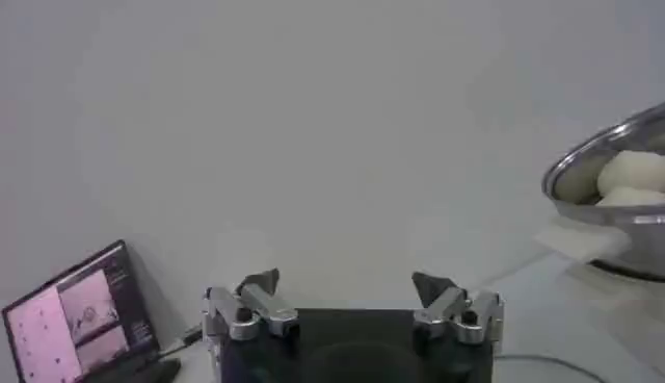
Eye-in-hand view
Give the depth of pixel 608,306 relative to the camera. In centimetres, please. About 32.1 cm.
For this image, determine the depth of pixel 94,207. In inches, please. About 30.6 in.
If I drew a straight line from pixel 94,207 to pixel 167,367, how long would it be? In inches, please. About 17.4 in.
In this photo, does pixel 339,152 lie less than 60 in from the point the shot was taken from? Yep.
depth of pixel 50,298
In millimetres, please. About 803 mm.
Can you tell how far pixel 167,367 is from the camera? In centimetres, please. About 53.9 cm.
